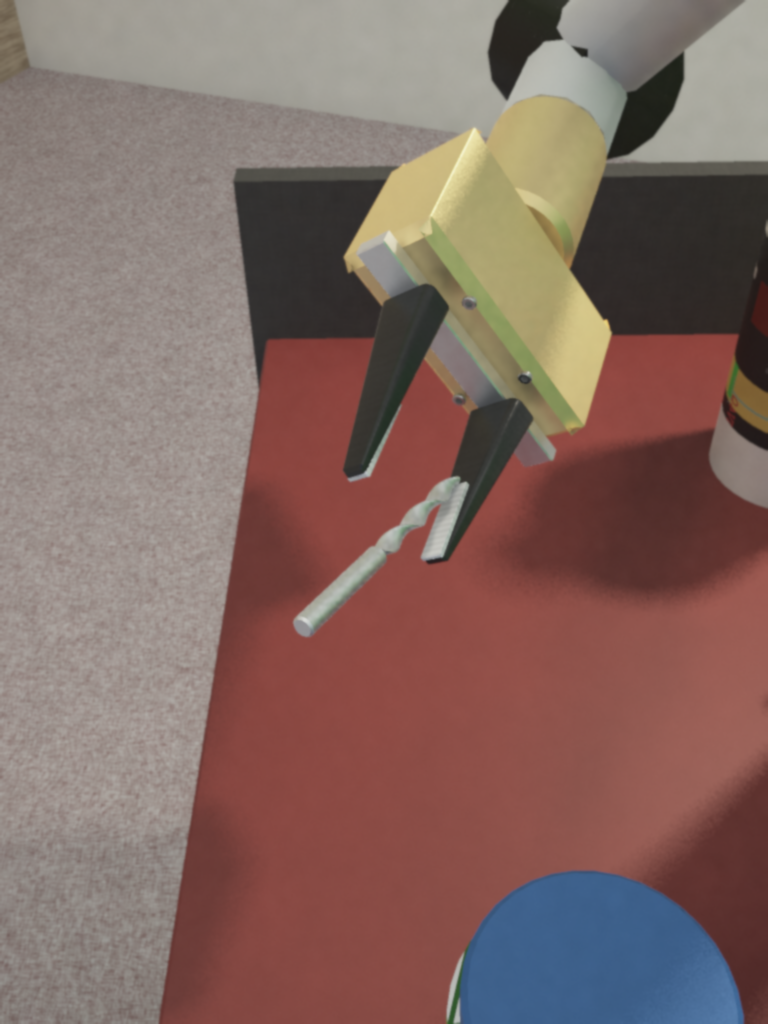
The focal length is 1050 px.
<question>Not the pixel distance, the real one: how far is pixel (667, 919) from pixel (143, 769)? Reply in plain English.</question>
<answer>Between pixel (667, 919) and pixel (143, 769), the distance is 54.2 inches.</answer>
<question>Estimate depth: pixel (478, 231). Reply in plain English.</question>
<answer>Pixel (478, 231) is at a depth of 13.4 inches.</answer>
<question>Measure how far pixel (448, 521) and pixel (590, 355) are from each other. Reply in plain English.</question>
<answer>The vector from pixel (448, 521) to pixel (590, 355) has a length of 3.9 inches.</answer>
<question>What's the distance to pixel (448, 521) from the camera position? Reply in plain English.</question>
<answer>The depth of pixel (448, 521) is 12.7 inches.</answer>
<question>Distance from camera: which is greater, pixel (447, 137) or pixel (590, 355)? Reply in plain English.</question>
<answer>Of the pair pixel (447, 137) and pixel (590, 355), the one farther out is pixel (447, 137).</answer>
